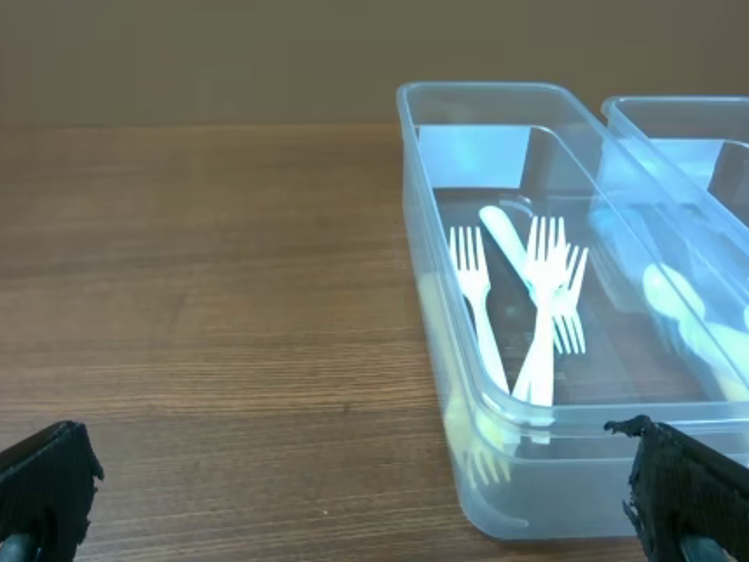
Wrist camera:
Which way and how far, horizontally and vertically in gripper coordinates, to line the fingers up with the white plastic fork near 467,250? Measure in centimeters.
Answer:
right 7.5 cm; down 11.5 cm
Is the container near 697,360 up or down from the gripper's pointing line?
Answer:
down
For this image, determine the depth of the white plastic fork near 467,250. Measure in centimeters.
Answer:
42.3 cm
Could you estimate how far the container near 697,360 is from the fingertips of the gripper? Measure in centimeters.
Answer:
30.0 cm
